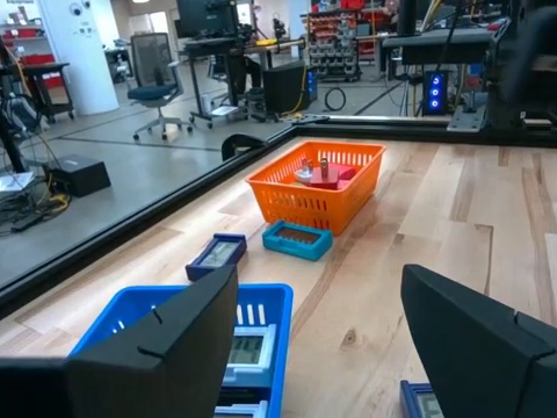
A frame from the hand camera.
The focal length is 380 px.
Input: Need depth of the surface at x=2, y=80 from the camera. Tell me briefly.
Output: I'd say 2.99 m.
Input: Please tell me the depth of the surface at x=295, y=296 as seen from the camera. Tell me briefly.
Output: Approximately 0.31 m.
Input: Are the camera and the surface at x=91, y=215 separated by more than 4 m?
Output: no
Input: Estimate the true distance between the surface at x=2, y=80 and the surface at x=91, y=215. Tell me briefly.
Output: Somewhere around 1.40 m.
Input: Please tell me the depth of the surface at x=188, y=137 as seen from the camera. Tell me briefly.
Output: Depth: 4.28 m.
